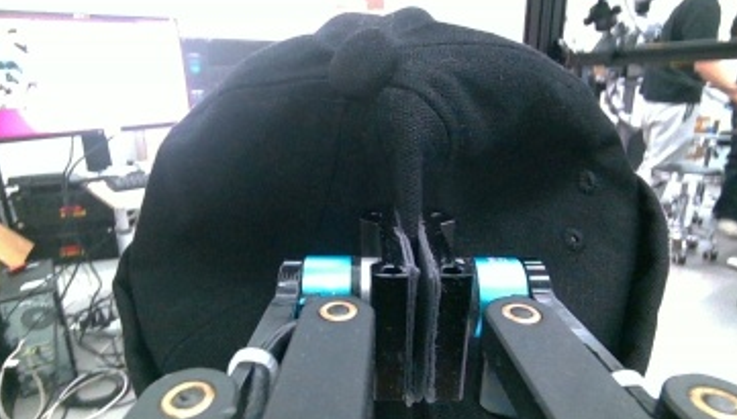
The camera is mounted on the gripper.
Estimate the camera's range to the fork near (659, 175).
not in frame
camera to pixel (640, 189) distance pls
0.15 m
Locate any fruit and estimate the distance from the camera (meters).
no fruit in this image
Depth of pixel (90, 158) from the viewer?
1.51 m
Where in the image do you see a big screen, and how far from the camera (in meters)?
(70, 74), 1.35 m
